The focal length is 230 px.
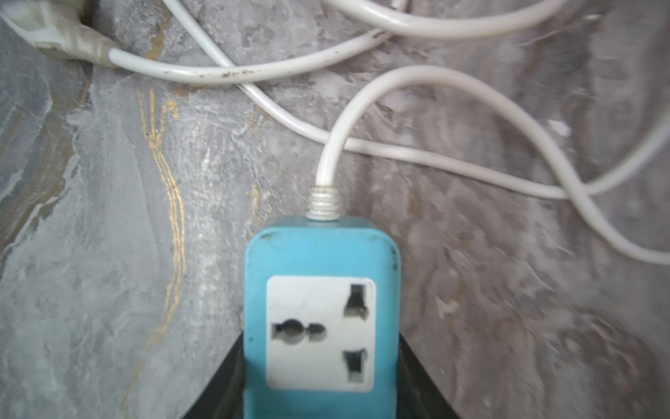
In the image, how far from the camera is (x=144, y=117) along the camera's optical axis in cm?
12.7

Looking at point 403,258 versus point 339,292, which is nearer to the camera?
point 339,292

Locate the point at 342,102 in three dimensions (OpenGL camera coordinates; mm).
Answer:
(11, 53, -128)

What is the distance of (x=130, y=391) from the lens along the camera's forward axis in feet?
0.436

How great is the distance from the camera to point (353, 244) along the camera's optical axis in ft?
0.220

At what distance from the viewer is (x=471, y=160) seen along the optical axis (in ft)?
0.432

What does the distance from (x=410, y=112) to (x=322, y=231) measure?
97 mm

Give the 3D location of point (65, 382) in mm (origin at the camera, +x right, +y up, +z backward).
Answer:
(-145, -93, -132)

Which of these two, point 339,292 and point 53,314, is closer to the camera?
point 339,292

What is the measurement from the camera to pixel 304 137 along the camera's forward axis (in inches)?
5.04

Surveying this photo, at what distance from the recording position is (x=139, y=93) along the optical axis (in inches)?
4.97

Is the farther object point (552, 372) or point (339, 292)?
point (552, 372)

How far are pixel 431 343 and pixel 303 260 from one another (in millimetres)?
116

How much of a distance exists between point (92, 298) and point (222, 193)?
91 millimetres

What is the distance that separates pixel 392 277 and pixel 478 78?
12.7 cm

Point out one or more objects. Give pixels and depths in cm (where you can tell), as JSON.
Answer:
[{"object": "cord", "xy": [325, 168]}, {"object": "tabletop", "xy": [109, 235], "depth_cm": 12.9}, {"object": "power strip", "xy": [319, 250], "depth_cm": 6.7}]

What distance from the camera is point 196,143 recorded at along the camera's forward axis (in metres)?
0.128

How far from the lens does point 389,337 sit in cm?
6.6
